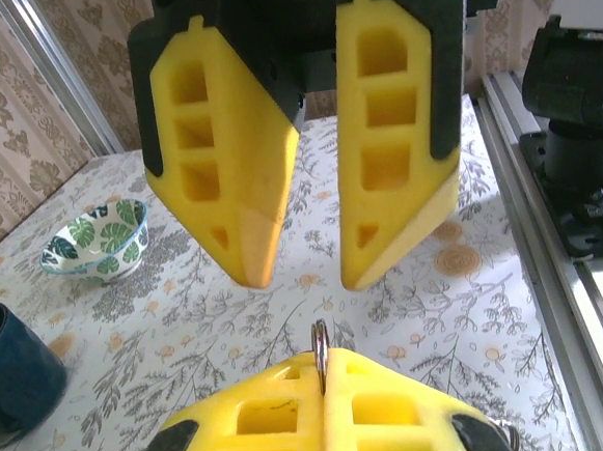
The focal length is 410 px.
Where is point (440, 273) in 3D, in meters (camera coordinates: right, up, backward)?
(0.121, -0.041, -0.346)

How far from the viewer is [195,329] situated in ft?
1.23

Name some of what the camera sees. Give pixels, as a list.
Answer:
- thin silvery-grey wire keyring (321, 340)

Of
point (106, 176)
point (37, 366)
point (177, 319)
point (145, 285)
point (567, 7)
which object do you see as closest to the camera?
point (567, 7)

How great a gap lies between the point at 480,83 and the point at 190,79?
0.64 meters

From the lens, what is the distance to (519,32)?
575mm

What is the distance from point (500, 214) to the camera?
1.252ft

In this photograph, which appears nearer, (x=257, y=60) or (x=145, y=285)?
(x=257, y=60)

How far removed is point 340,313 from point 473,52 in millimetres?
488

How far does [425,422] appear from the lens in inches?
2.44

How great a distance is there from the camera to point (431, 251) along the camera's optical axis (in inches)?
14.53

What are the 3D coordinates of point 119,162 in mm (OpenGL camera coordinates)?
(-334, 117, -754)

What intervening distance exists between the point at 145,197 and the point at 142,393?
347mm

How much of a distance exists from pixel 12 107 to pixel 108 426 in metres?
0.60

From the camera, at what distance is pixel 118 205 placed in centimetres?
50.4

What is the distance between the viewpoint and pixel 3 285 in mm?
527

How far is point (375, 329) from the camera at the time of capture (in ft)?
1.05

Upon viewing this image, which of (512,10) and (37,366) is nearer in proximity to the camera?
(37,366)
